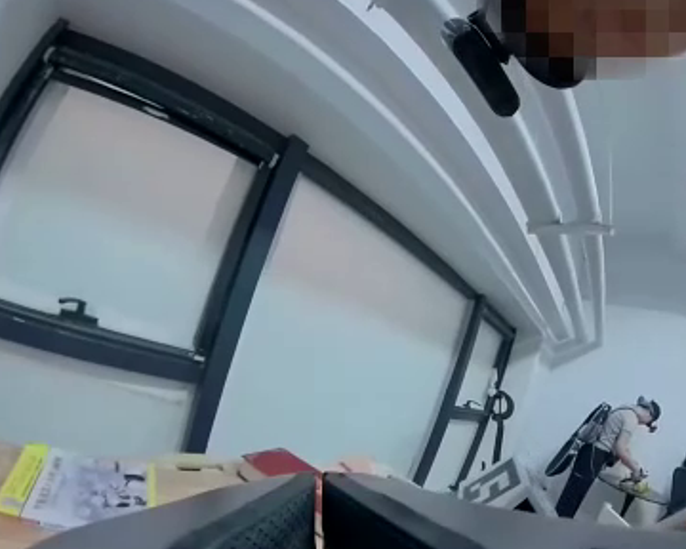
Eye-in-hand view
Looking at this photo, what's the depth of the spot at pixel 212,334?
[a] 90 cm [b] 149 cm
[a]
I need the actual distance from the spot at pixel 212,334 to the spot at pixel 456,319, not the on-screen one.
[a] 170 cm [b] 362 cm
[a]
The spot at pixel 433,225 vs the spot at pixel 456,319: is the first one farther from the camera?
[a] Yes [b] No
[b]
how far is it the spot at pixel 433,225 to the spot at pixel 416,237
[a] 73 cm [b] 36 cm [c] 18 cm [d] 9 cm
[c]
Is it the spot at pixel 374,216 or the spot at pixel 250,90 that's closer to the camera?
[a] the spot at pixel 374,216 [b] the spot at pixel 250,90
[b]
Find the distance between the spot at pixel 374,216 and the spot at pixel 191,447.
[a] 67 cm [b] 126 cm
[b]
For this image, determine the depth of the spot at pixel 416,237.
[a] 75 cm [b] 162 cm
[b]
